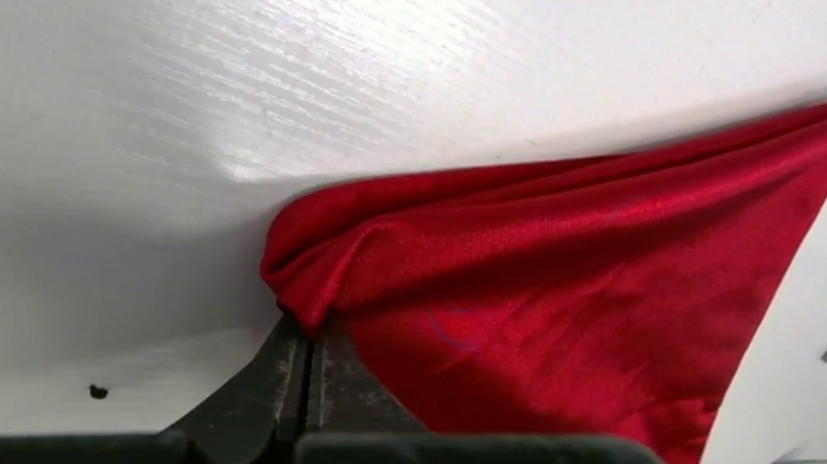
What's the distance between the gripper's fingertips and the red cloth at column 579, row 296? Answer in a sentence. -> Measured at the fingertips, my distance to the red cloth is 101mm.
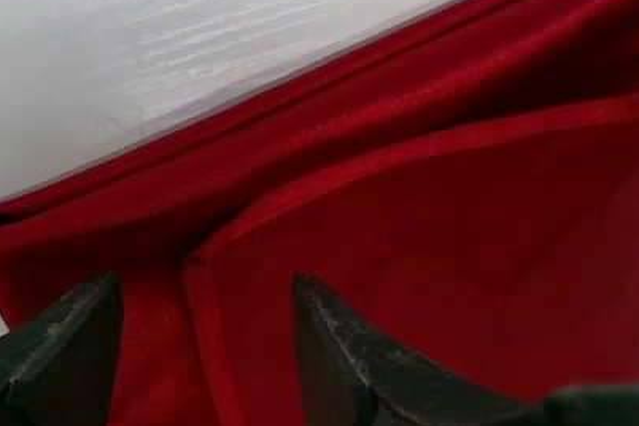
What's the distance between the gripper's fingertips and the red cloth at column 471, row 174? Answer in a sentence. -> Measured at the fingertips, my distance to the red cloth is 98mm.
